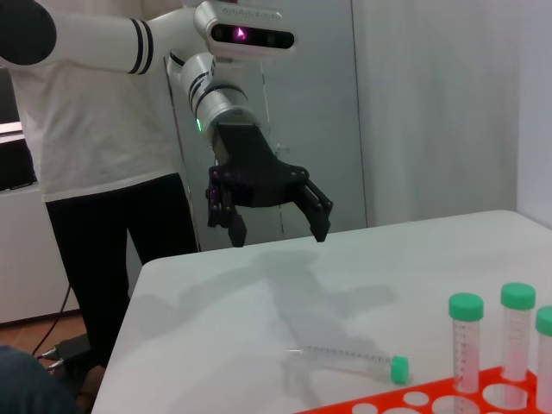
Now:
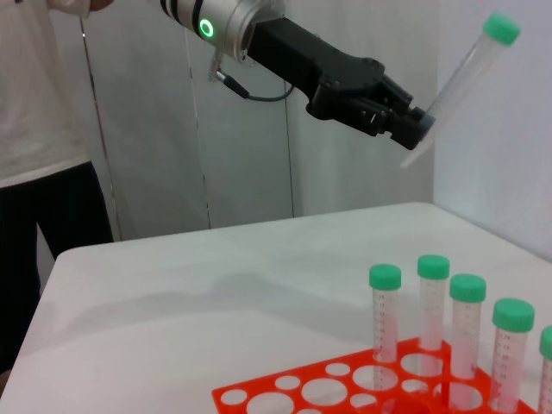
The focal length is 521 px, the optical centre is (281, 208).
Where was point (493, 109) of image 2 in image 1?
out of view
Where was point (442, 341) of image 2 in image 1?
[528, 372]
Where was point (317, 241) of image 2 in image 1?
[392, 253]
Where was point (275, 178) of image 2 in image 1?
[347, 179]
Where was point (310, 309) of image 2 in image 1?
[385, 326]
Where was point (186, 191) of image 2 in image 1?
hidden
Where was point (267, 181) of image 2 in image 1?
[339, 183]
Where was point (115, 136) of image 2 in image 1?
[192, 142]
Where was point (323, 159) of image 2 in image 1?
[397, 162]
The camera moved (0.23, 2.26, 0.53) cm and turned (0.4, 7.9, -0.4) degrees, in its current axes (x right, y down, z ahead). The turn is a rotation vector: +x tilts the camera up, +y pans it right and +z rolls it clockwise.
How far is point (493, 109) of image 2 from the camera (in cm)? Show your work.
Match in image 1: out of view, so can't triangulate
Estimated depth ≈ 72.9 cm
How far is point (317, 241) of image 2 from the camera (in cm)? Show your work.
Match in image 1: (392, 253)
Lens distortion: small
Corrected for the turn = (392, 253) rotated by (-0.4, -7.9, 0.4) degrees = (318, 256)
Disparity in y = 256 − 241 = 15 px
Pixels from centre = 256 − 208 = 48 px
Depth = (focal length × move down − pixels from centre × move ahead) / disparity = (521 × 2.26 − 48 × 0.53) / 15 = (1177.46 − 25.44) / 15 = 1152.02 / 15 = 76.8 cm
